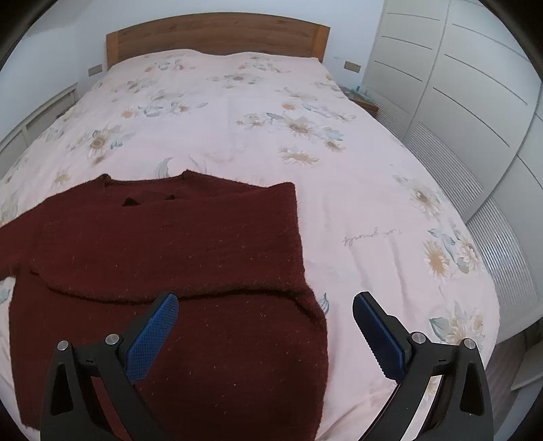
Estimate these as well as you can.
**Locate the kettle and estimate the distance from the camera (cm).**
no kettle in this image

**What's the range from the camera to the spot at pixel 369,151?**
51.4 cm

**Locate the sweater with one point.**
169,254

